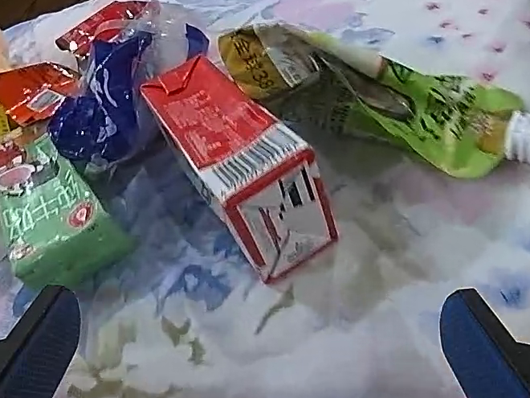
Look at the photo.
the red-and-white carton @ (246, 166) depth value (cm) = 15.0
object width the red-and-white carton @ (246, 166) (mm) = 34
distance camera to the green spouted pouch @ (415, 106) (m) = 0.165
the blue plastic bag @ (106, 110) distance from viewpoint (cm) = 20.3
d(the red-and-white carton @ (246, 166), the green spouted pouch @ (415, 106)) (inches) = 2.5
